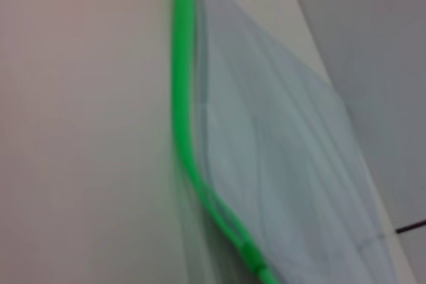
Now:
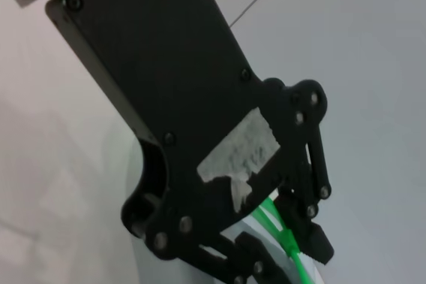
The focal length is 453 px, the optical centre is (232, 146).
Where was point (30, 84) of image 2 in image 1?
out of view
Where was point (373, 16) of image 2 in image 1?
out of view
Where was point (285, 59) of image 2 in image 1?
out of view
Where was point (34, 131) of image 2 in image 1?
out of view
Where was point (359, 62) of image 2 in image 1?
out of view
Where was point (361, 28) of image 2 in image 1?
out of view
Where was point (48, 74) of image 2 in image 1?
out of view
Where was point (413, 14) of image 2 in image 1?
out of view
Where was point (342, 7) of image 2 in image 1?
out of view
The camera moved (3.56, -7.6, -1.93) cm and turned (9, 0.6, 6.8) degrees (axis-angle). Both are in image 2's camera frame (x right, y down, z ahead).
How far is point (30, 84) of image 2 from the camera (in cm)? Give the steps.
Match in image 1: out of view, so can't triangulate
Depth by eye ≈ 33.6 cm
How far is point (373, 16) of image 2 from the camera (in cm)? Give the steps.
Match in image 1: out of view, so can't triangulate
Depth by eye ≈ 47.5 cm
